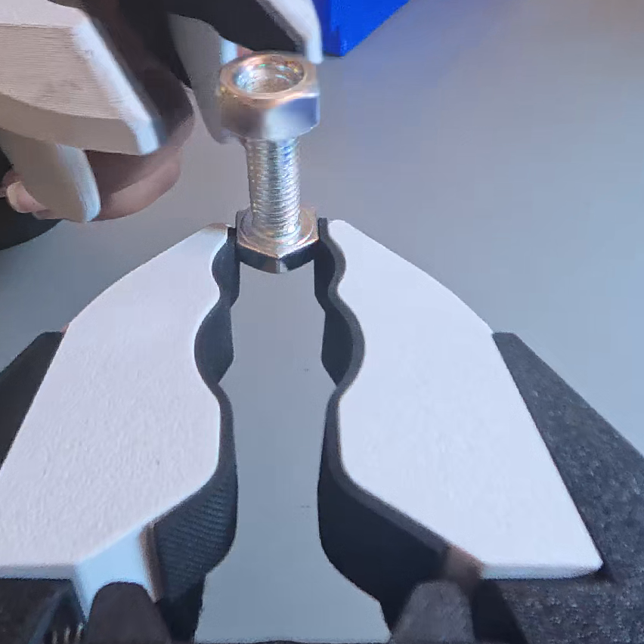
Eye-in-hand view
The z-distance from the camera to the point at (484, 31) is 0.374 m.
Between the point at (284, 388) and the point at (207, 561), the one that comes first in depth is the point at (207, 561).
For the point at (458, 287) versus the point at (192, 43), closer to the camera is the point at (192, 43).
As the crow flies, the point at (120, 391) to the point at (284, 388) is 0.151 m.
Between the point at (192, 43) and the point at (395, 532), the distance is 0.126 m.
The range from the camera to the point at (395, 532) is 0.070 m.
